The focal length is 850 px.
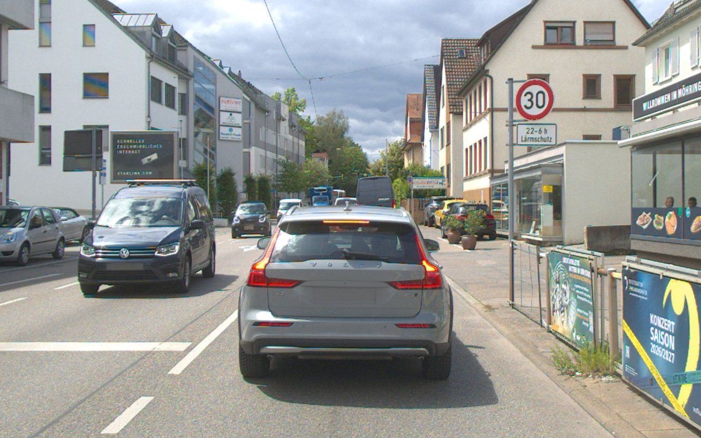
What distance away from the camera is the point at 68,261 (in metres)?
23.9

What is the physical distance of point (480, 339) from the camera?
984cm

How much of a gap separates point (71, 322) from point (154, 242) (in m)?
3.26

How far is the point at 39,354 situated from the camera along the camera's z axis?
883 centimetres

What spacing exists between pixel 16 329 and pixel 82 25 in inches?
1908

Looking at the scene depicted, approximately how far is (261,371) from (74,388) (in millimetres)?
1536

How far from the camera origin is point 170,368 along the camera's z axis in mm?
7940

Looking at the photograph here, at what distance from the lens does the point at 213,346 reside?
9197 mm

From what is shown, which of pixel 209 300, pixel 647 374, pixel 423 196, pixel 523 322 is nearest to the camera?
pixel 647 374

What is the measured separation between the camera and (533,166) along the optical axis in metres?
31.5

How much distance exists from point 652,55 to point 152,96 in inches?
1315

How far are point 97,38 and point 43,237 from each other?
116 feet

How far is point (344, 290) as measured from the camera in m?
6.66

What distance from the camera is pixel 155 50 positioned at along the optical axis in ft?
190

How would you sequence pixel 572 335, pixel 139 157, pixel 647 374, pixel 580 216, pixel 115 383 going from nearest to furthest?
pixel 647 374
pixel 115 383
pixel 572 335
pixel 580 216
pixel 139 157

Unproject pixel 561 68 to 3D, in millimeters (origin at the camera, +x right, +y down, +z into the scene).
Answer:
(10400, -7066, 41448)

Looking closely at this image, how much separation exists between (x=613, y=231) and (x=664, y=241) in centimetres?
553

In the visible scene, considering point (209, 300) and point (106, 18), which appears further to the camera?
point (106, 18)

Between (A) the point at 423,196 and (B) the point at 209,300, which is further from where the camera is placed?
(A) the point at 423,196

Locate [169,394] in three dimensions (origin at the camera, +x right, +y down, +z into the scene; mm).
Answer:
(-1445, 1340, 6893)

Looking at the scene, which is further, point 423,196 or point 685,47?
point 423,196

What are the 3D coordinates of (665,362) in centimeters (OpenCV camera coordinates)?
(230, 100, 617)

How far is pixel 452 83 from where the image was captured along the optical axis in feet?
193
